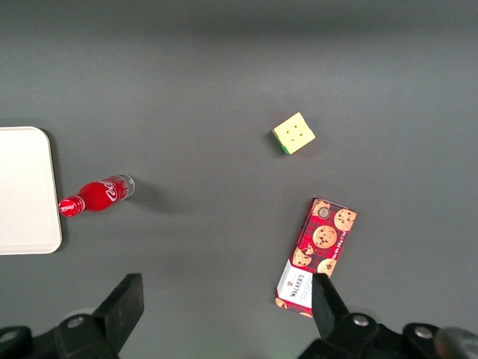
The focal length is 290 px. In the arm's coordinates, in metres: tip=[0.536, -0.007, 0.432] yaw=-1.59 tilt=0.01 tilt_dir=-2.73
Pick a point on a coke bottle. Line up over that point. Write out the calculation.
Coke bottle: pixel (98, 194)
Going straight down, the gripper lands at: (238, 177)
Gap right in the image ~ -0.227 m
Gap up in the image ~ -0.009 m
Image right, in the arm's axes = (cos(yaw), sin(yaw)) = (cos(-1.59), sin(-1.59)) = (-0.019, -1.000)
Image up, in the arm's axes = (-sin(yaw), cos(yaw)) = (1.000, -0.019)
Move = gap right * image right + gap up * image up = -0.227 * (-0.019, -1.000) + (-0.009) * (1.000, -0.019) = (-0.005, 0.227) m
New position = tip + move = (0.536, -0.007) + (-0.005, 0.227) = (0.531, 0.220) m
Length of the move = sqrt((-0.005)**2 + 0.227**2) = 0.227 m
Lined up before moving (within 0.02 m)? 0.227 >= 0.02, so no
